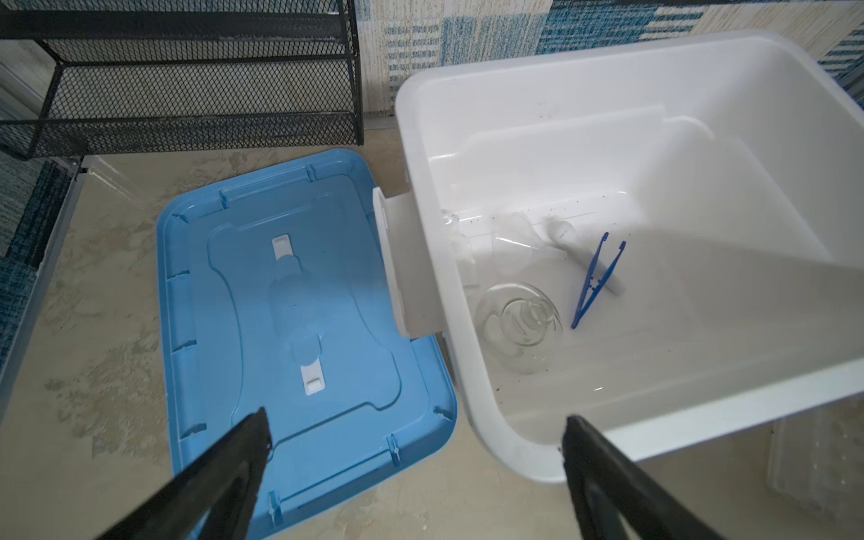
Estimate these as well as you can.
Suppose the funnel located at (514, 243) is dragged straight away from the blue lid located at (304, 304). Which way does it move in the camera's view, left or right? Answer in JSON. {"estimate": "right"}
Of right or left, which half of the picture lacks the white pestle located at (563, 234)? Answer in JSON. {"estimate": "left"}
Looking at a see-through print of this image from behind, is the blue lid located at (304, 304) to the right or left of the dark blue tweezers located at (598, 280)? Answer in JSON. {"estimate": "right"}
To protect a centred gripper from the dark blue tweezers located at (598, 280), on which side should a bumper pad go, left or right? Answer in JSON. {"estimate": "right"}
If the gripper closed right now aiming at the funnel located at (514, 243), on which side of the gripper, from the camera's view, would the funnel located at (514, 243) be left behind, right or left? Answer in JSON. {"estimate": "right"}
